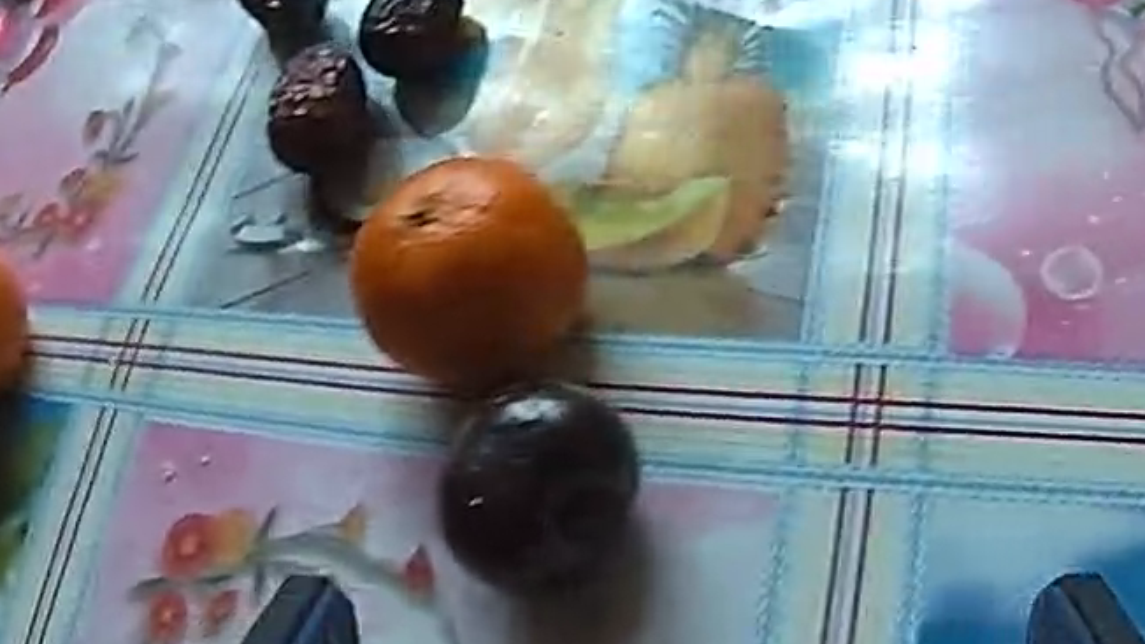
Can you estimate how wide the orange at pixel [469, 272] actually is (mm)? about 34 millimeters
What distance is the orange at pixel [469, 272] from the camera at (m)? about 0.153 meters
